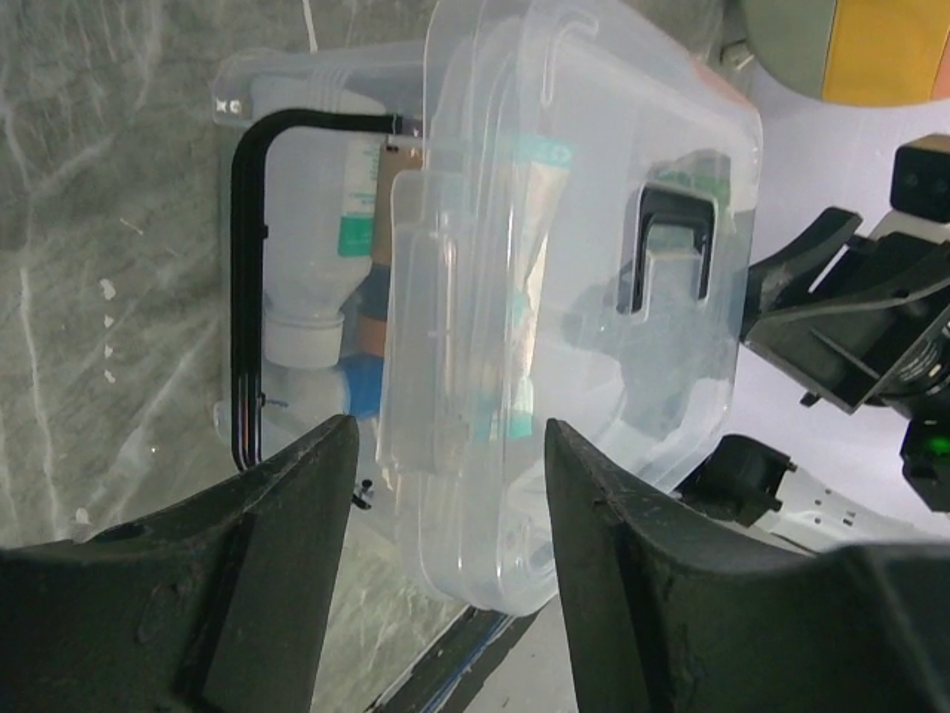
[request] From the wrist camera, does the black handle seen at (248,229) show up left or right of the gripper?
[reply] left
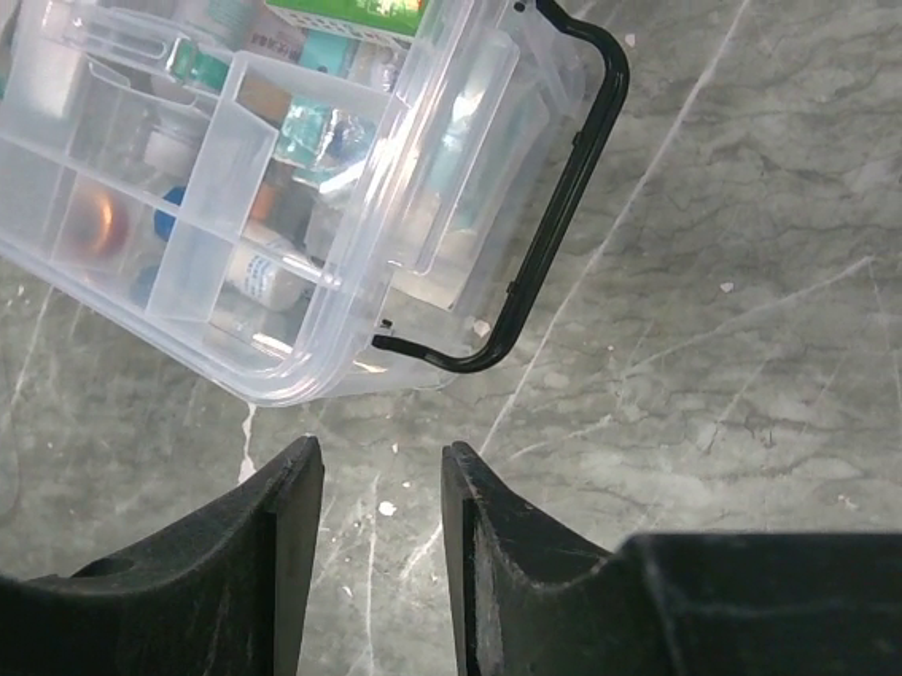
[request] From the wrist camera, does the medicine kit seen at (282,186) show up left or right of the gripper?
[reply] left
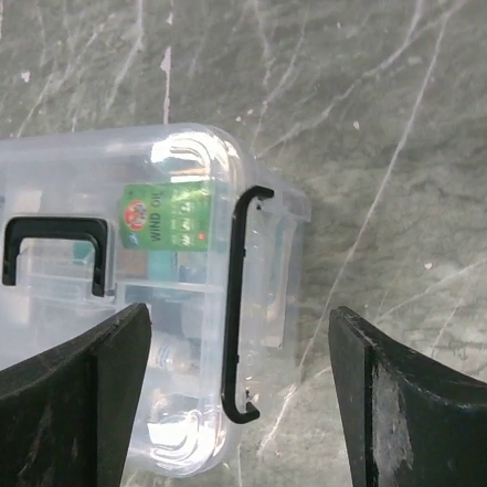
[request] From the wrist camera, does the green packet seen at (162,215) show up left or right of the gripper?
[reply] left
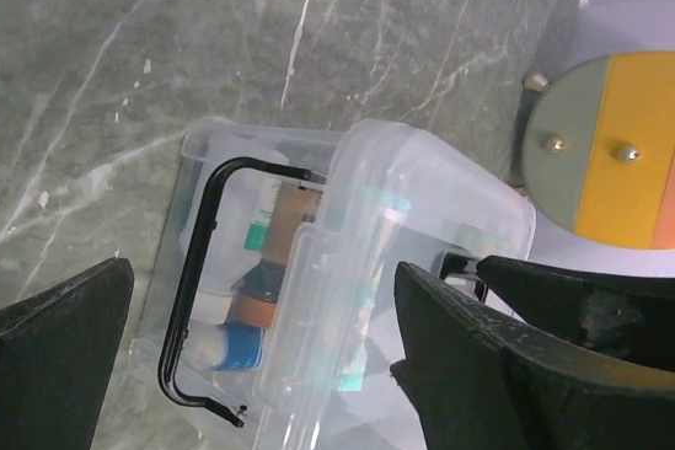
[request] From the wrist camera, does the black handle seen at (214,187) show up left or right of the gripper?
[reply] left
